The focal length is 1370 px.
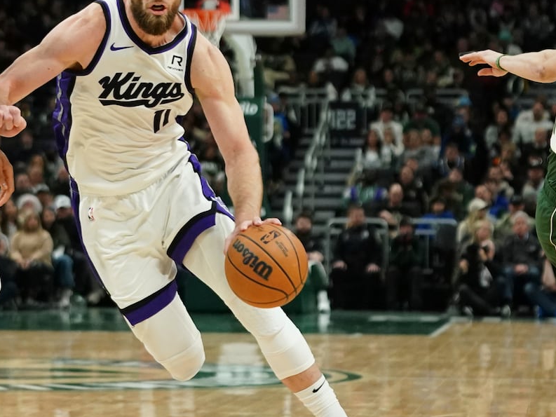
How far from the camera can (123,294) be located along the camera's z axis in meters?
5.50

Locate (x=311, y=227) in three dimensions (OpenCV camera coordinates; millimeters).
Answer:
(402, 225, 16364)

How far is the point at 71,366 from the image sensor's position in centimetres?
1003

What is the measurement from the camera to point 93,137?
18.2 feet

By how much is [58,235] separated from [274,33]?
3.64m

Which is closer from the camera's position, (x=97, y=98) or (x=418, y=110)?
(x=97, y=98)

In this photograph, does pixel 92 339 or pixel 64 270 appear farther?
pixel 64 270

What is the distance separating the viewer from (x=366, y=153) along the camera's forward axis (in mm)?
18449

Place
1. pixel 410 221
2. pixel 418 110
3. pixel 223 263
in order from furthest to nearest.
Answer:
pixel 418 110
pixel 410 221
pixel 223 263

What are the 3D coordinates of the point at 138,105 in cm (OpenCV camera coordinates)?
(-56, -41, 546)

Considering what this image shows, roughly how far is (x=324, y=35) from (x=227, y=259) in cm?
1739

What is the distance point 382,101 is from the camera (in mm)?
19448

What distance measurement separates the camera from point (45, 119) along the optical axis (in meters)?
20.0

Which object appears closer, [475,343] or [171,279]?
[171,279]

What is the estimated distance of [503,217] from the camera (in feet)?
52.3

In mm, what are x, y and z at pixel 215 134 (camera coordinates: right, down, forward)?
(-248, -295, 5423)

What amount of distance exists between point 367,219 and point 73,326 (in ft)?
14.4

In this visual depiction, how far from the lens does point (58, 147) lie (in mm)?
5858

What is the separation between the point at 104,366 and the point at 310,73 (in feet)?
37.0

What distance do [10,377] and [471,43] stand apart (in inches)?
548

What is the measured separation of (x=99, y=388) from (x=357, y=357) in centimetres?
276

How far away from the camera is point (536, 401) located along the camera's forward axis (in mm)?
8022

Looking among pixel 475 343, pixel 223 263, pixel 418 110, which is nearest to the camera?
pixel 223 263
